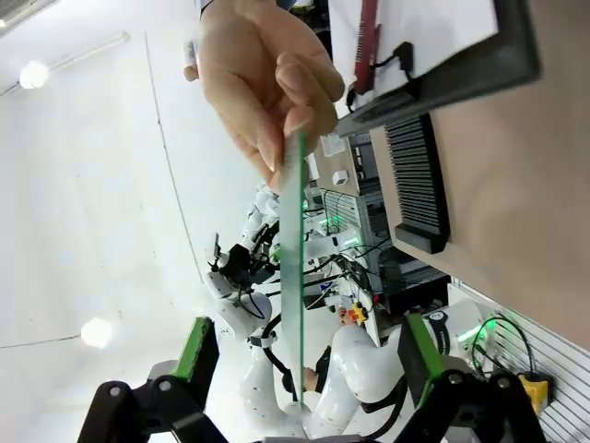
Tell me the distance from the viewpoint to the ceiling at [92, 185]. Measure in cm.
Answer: 351
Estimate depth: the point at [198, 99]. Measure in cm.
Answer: 367
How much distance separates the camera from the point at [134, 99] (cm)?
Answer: 345
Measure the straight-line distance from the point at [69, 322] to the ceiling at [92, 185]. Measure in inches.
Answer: 76
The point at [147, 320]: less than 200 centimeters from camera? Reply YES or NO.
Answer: NO
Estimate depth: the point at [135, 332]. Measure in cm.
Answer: 400
